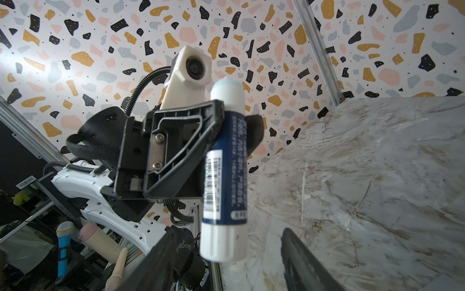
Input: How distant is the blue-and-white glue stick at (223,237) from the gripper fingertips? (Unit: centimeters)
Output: 2.0
